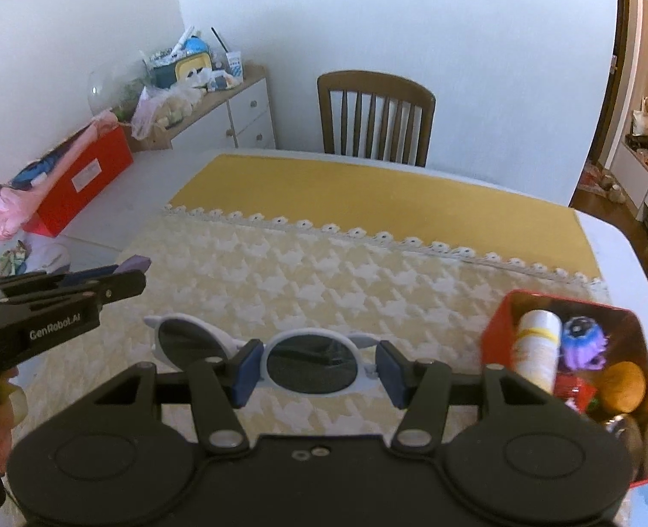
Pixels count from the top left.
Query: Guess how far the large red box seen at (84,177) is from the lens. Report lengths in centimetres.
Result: 50.7 cm
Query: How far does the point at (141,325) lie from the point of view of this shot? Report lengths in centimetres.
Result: 31.6 cm
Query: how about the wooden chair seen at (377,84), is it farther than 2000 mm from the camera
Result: no
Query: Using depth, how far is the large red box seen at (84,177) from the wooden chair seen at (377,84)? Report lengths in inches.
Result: 34.9 in
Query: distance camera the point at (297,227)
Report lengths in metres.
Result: 0.411 m
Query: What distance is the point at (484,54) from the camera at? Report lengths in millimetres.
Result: 791 mm
